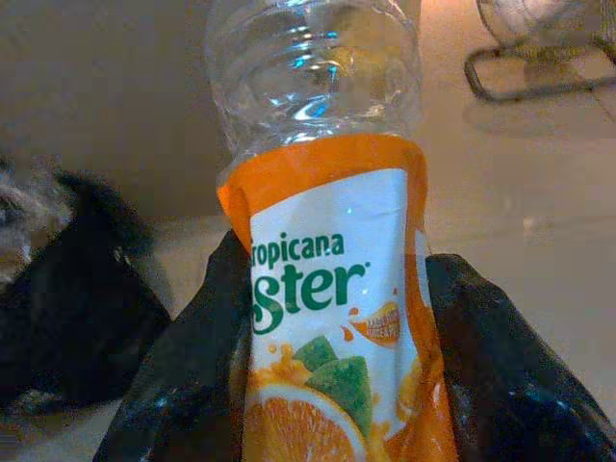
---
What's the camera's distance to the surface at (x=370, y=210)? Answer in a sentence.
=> Measured from the camera, the surface at (x=370, y=210) is 6.8 centimetres away.
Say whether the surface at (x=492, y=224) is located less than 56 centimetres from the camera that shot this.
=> Nope.
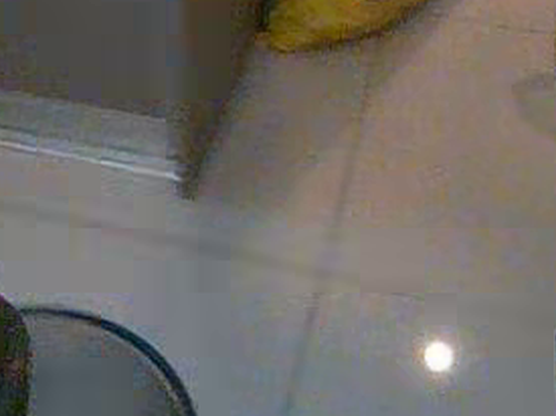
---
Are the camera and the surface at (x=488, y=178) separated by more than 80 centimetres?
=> Yep.
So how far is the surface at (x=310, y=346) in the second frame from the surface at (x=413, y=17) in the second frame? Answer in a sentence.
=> The surface at (x=310, y=346) in the second frame and the surface at (x=413, y=17) in the second frame are 58.1 centimetres apart.
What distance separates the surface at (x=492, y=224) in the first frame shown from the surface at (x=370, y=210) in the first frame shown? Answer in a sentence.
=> The vector from the surface at (x=492, y=224) in the first frame shown to the surface at (x=370, y=210) in the first frame shown has a length of 91.5 centimetres.
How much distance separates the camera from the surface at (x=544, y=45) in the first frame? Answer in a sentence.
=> The scene depth at the surface at (x=544, y=45) in the first frame is 105.6 centimetres.
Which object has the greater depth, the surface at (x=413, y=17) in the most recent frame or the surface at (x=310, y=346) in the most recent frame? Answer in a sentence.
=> From the camera's viewpoint, the farther of the surface at (x=413, y=17) in the most recent frame and the surface at (x=310, y=346) in the most recent frame is the surface at (x=413, y=17) in the most recent frame.
